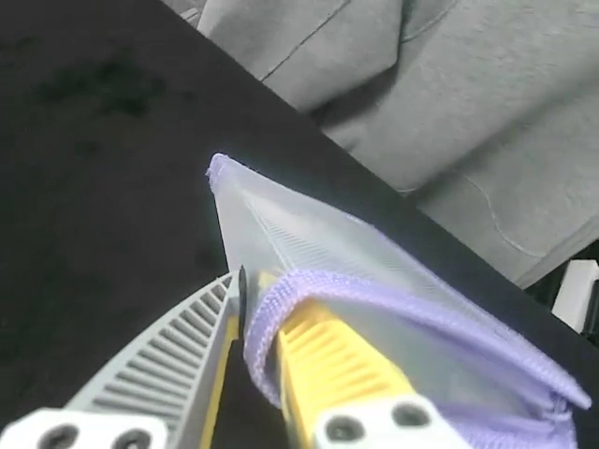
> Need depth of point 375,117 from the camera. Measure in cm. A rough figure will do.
62 cm.
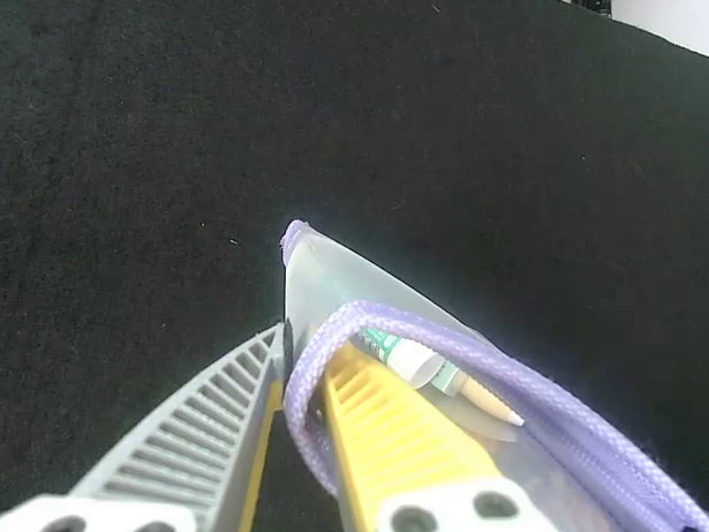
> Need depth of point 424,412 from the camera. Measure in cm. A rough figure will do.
10 cm.
